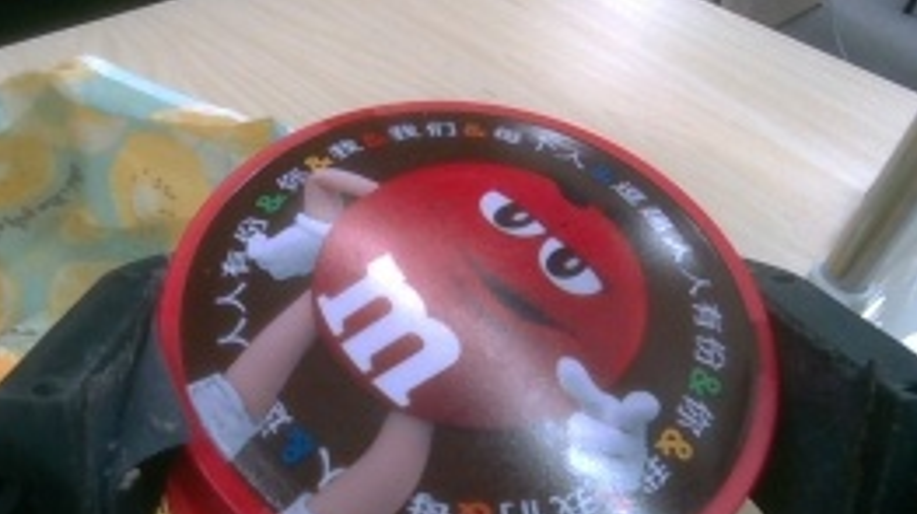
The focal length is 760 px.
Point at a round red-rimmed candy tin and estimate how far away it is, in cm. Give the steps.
Pixel: (470, 333)
Opposite edges: (180, 381), (775, 381)
Size in the image = 775 - 180 = 595 px
True size: about 6.0 cm
Depth = focal length * true size / size in the image = 760 * 6.0 / 595 = 7.7 cm
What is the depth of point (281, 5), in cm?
46.5
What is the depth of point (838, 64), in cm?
45.3
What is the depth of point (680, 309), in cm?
8.2
